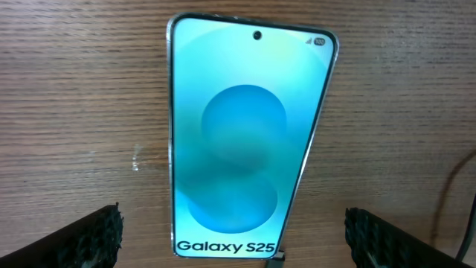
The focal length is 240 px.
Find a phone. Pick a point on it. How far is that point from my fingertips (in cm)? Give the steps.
Where the fingertips would meet: pixel (236, 220), depth ≈ 9.5 cm
Phone: pixel (250, 65), depth ≈ 10.2 cm
Ahead = object depth − fingertip depth = 10.2 − 9.5 = 0.7 cm
Right of the fingertips ≈ 0.6 cm
Down from the fingertips ≈ -6.3 cm
Straight-line distance = √(ahead² + right² + down²) = √(0.7² + 0.6² + (-6.3)²) = 6.4 cm
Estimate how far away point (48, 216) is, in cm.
14.2
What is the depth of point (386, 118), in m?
0.131
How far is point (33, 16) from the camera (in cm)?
9.4
